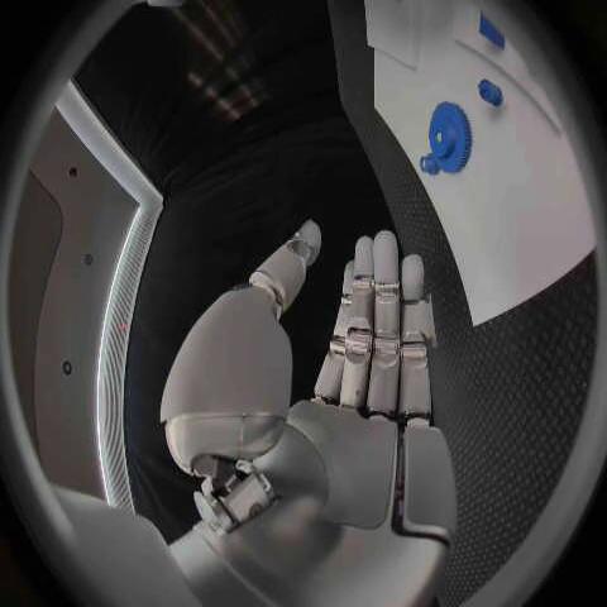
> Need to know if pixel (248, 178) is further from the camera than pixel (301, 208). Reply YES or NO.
YES
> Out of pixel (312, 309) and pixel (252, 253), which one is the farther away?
pixel (252, 253)
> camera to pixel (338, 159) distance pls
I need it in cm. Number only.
87.2
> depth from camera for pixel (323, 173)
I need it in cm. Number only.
87.3
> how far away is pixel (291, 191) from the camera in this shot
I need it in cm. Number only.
89.1
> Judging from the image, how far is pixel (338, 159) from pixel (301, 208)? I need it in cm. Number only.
34.8
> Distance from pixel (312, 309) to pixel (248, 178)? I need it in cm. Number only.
82.1
